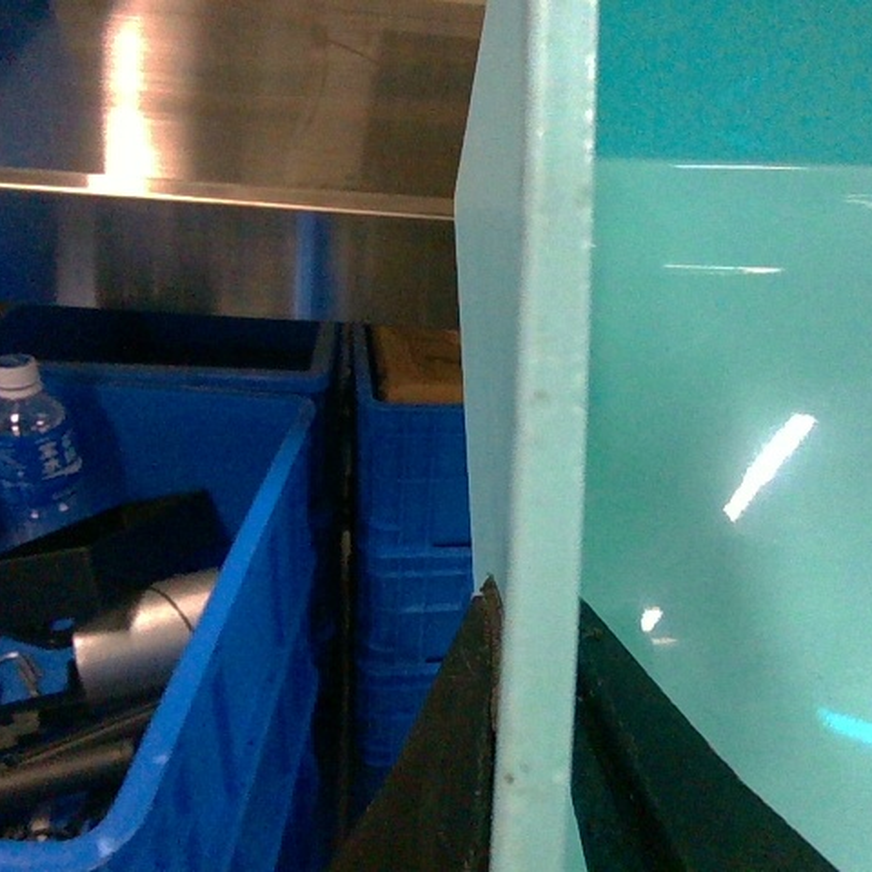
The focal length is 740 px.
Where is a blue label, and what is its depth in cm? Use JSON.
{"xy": [39, 467], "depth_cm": 57.8}
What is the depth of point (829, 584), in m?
0.160
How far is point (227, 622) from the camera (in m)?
0.416
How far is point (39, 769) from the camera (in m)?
0.426
